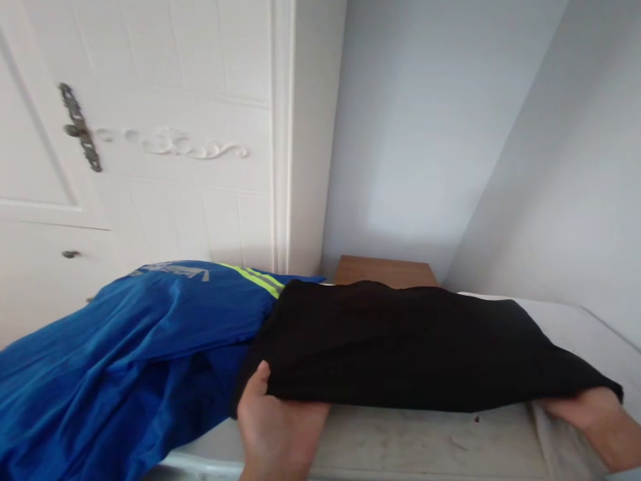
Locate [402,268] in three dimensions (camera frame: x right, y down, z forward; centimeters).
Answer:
(42.1, 19.2, 128.4)

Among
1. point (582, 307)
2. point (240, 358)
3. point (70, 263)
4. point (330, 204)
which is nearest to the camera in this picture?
point (240, 358)

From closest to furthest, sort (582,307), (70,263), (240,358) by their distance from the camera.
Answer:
(240,358) → (582,307) → (70,263)

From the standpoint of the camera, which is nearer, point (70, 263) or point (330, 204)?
point (70, 263)

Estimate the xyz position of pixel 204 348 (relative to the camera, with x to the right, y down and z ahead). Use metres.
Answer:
(-0.143, 0.186, 0.372)

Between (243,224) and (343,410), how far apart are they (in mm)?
611

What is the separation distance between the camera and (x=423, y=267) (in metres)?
1.269

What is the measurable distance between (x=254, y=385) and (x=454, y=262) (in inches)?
51.99

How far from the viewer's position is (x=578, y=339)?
1.300ft

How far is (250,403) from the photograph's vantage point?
0.264 metres

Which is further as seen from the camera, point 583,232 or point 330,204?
point 330,204

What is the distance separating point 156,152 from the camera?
71.0 cm

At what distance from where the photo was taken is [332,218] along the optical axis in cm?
141.3

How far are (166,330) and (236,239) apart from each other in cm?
45.1

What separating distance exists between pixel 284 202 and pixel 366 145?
764 millimetres

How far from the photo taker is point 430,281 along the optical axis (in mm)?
1250

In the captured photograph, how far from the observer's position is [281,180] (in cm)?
68.4

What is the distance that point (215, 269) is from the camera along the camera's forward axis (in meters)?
0.594

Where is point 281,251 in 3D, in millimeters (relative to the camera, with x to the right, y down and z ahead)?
(-104, 42, 801)

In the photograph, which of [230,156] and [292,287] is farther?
[230,156]

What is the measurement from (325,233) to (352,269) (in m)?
0.306

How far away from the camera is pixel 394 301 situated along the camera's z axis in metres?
0.528

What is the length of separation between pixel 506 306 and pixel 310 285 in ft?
1.423
